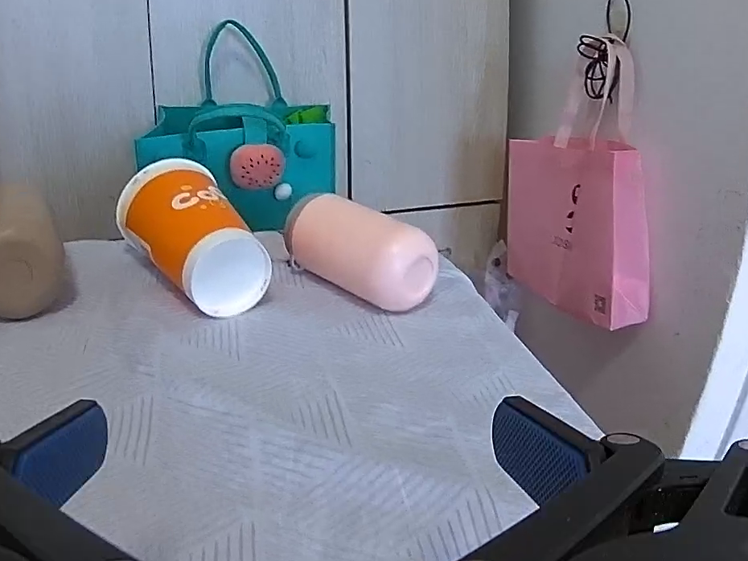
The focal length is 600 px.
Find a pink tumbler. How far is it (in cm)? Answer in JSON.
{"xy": [384, 261], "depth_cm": 38.1}
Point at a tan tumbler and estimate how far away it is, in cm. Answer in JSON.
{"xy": [14, 264], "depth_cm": 36.8}
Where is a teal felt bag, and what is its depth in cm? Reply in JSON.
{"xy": [269, 156], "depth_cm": 83.5}
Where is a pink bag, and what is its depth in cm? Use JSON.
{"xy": [577, 196], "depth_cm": 84.0}
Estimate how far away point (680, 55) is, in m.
0.65
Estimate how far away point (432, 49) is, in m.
1.05
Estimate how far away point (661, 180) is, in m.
0.71
